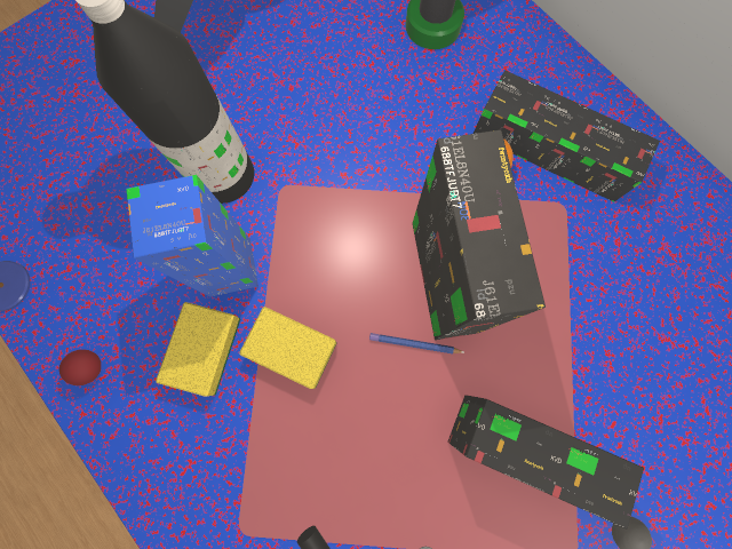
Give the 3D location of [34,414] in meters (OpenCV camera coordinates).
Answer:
(-0.900, 0.381, 1.211)

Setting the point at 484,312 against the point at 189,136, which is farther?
the point at 189,136

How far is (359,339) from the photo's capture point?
58.1 centimetres

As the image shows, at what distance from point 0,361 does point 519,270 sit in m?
1.462

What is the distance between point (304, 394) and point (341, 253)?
190 millimetres

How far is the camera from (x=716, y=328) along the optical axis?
1.922 ft

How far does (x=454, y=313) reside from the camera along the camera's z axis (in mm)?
437

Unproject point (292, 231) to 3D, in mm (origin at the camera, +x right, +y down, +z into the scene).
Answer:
(-102, -59, 614)

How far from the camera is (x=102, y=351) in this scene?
57.9 cm

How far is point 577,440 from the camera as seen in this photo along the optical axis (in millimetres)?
453

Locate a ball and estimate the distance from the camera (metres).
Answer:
(633, 535), 0.497 metres

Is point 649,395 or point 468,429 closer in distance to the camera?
point 468,429

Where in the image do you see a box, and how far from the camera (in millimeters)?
[474,238], 375 millimeters

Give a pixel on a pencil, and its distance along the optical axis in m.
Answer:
[414,343], 0.571 m

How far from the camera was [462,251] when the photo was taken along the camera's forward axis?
373mm

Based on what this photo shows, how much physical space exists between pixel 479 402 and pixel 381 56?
0.519 m

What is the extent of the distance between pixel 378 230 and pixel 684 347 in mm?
429

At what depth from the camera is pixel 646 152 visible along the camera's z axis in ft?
1.869

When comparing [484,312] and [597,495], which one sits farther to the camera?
[597,495]

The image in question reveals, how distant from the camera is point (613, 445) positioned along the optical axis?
1.816ft
